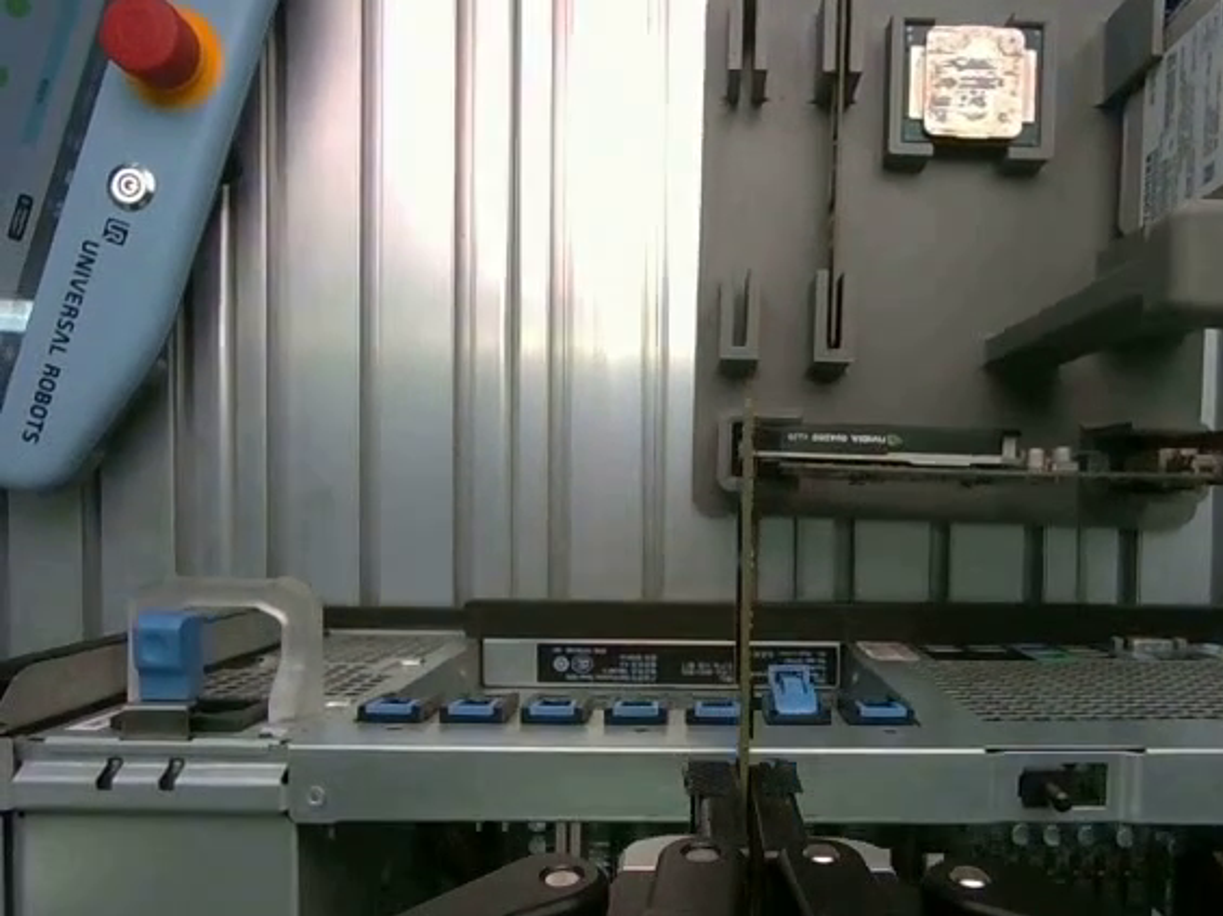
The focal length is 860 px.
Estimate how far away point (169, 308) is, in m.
0.321
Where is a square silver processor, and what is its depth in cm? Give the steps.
Location: (975, 76)
Endpoints: (910, 83), (1035, 83)
Apparent size = 1035 − 910 = 125 px
Real size ≈ 4.9 cm
Depth = focal length × real size ÷ apparent size = 860 × 4.9 ÷ 125 = 33.7 cm
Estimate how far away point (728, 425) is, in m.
0.312
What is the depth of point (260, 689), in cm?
24.8
